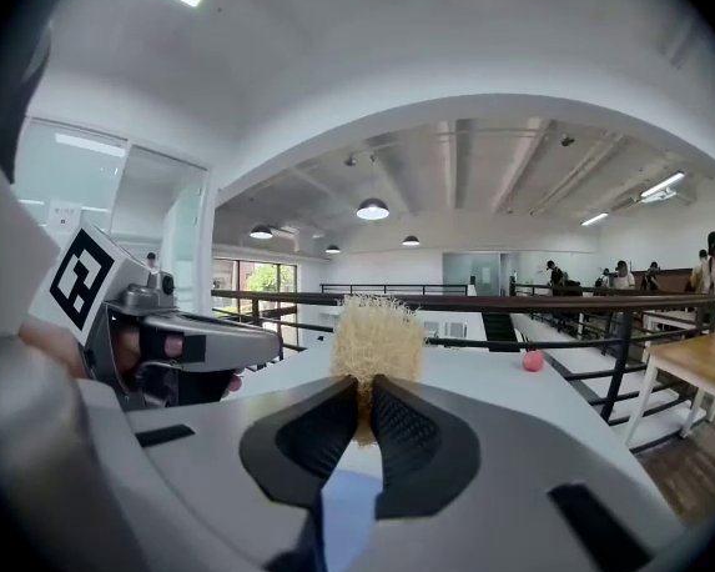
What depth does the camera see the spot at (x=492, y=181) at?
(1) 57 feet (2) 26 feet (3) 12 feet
3
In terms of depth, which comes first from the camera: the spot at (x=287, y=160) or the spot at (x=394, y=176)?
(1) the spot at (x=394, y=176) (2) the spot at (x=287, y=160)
2
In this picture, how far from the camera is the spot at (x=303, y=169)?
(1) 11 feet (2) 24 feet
1
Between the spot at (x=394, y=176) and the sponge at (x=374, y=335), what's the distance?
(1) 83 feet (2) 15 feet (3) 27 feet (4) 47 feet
2
